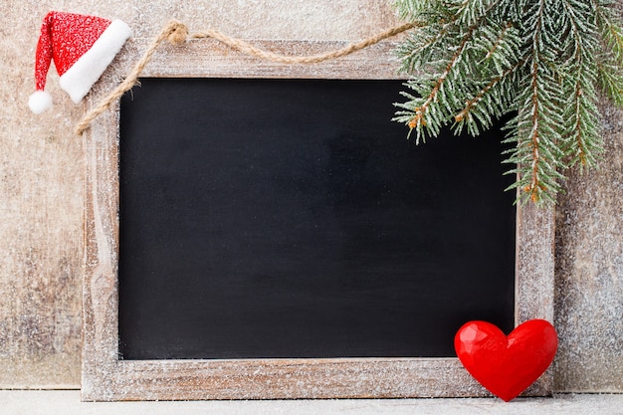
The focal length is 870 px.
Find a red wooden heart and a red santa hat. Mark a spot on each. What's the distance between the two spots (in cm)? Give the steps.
Red wooden heart: pixel (506, 354), depth ≈ 47.0 cm
Red santa hat: pixel (75, 54), depth ≈ 47.2 cm
Difference across the image ≈ 28.3 cm
Depth difference = 47.2 − 47.0 = 0.2 cm
Distance = √(difference across the image² + depth difference²) = √(28.3² + 0.2²) = 28.3 cm
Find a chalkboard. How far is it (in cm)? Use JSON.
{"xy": [304, 224], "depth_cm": 48.8}
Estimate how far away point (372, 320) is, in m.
0.49
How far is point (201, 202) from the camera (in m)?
0.49
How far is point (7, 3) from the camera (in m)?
0.50
